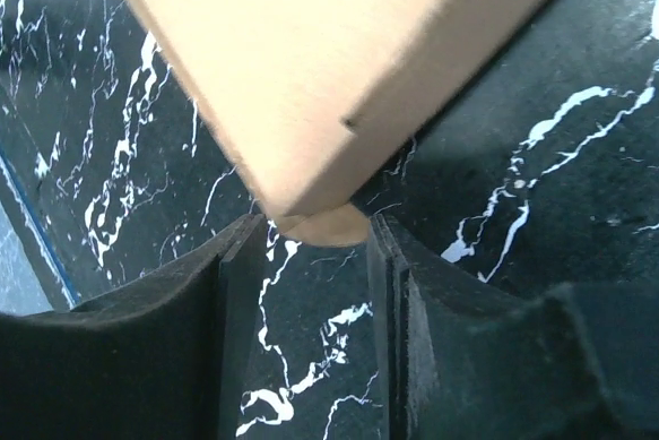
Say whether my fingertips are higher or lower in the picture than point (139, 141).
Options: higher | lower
lower
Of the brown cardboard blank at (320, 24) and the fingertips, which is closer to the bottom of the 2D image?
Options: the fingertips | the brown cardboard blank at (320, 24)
the fingertips
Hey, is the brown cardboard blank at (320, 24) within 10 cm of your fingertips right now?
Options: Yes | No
Yes
